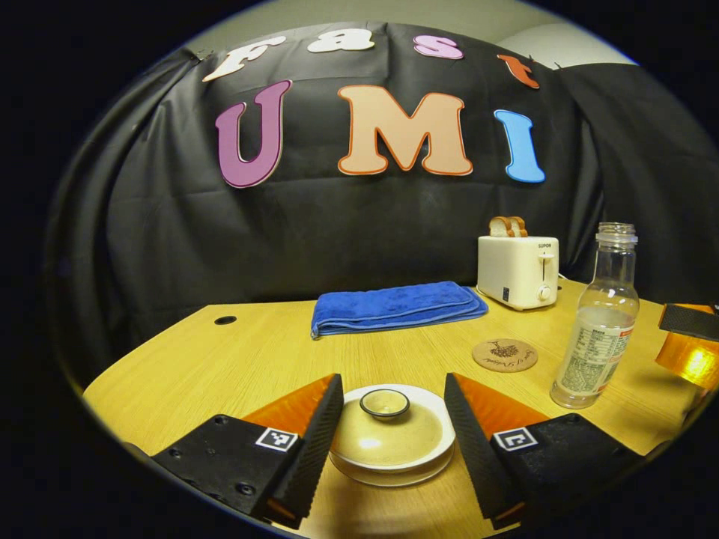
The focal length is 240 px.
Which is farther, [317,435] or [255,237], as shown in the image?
[255,237]

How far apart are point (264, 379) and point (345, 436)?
20.1cm

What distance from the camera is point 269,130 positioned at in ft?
1.433

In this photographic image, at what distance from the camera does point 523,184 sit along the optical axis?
518mm

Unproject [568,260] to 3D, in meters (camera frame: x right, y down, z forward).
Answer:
(0.665, -0.036, 0.556)

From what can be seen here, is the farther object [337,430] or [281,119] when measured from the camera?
[281,119]

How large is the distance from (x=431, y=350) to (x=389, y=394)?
212mm

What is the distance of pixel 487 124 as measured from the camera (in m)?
0.486

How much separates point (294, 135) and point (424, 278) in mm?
538

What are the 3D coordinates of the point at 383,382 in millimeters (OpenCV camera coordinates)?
(24, 146, 243)

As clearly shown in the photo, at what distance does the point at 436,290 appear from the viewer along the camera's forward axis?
1.708ft

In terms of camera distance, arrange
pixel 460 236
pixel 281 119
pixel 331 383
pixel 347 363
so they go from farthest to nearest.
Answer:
pixel 460 236 > pixel 281 119 > pixel 347 363 > pixel 331 383

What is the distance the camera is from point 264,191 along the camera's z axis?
540 mm

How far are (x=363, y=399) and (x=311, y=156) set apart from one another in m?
0.575

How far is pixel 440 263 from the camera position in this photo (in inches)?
22.76

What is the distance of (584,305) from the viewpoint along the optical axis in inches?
4.67

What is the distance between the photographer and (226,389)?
0.734 ft

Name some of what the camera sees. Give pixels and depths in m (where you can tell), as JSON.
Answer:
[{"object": "bottle", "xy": [601, 330]}, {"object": "round cork coaster", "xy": [505, 354], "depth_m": 0.241}, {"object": "white toaster", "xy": [519, 270], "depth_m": 0.365}, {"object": "folded blue towel", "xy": [395, 306], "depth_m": 0.463}, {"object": "wooden table", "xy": [252, 360], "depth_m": 0.306}, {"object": "cream teacup", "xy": [391, 450], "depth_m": 0.087}]
